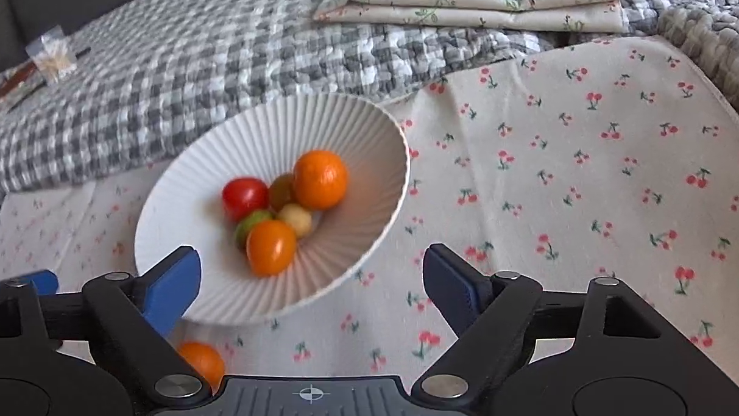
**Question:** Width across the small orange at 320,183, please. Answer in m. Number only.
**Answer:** 0.037

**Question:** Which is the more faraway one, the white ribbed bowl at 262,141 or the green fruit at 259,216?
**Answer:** white ribbed bowl

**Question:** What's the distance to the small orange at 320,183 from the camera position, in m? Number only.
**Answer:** 0.305

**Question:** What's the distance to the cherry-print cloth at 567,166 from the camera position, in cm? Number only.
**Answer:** 27.9

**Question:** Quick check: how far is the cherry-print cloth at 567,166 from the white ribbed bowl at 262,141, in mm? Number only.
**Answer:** 248

